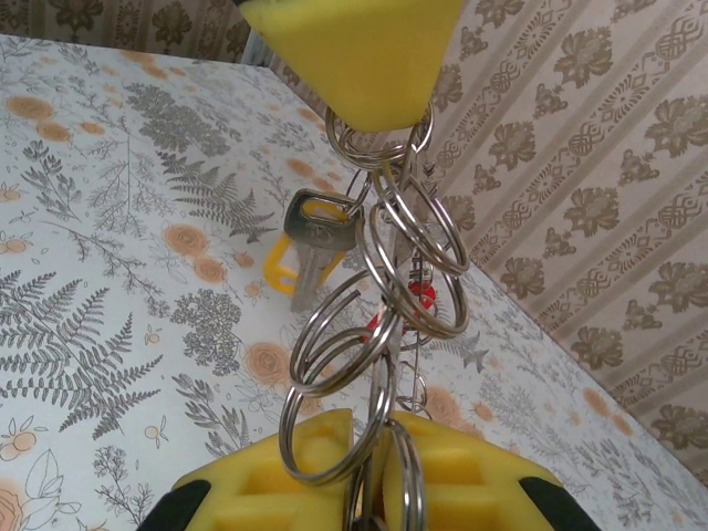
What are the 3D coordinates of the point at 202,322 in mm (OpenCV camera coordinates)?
(-128, 48, 358)

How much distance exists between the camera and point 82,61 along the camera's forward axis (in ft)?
1.746

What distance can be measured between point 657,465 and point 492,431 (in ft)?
0.863

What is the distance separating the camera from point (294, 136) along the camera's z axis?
26.07 inches

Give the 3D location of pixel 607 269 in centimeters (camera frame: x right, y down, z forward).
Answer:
(34.1, 0.6, 58.3)

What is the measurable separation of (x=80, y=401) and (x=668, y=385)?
668 mm

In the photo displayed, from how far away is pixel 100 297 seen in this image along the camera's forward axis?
329 millimetres

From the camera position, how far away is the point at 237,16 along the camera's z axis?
0.771 meters

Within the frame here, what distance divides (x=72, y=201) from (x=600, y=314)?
0.646 metres

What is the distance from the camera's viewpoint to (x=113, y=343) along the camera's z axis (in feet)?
1.013

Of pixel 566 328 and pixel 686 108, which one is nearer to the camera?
pixel 686 108

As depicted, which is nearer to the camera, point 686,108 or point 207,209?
point 207,209

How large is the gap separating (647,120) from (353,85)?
584mm

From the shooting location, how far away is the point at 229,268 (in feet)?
1.355

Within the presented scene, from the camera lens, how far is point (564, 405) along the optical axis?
51.8 centimetres

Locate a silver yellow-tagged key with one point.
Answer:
(322,235)

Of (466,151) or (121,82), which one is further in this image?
(466,151)

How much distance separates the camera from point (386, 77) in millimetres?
76
